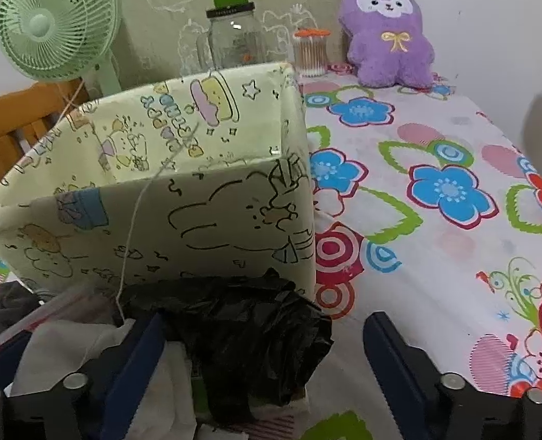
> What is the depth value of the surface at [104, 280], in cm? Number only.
15.7
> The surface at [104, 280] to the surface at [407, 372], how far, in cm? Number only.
15.4
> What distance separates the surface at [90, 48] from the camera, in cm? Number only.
35.2
